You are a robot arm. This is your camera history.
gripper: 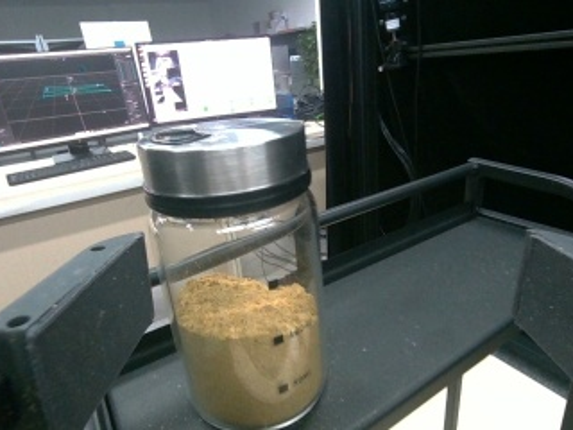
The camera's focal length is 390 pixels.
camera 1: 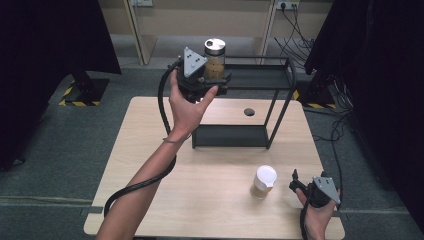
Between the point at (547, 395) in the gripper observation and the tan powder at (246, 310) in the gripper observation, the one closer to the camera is the tan powder at (246, 310) in the gripper observation.
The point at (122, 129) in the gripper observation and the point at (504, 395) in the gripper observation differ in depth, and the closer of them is the point at (504, 395) in the gripper observation.
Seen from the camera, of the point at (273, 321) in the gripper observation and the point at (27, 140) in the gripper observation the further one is the point at (27, 140) in the gripper observation.
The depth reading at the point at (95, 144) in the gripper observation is 67 in.
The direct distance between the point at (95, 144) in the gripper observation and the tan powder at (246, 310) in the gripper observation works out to 71 in.
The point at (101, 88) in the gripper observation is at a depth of 63 in.
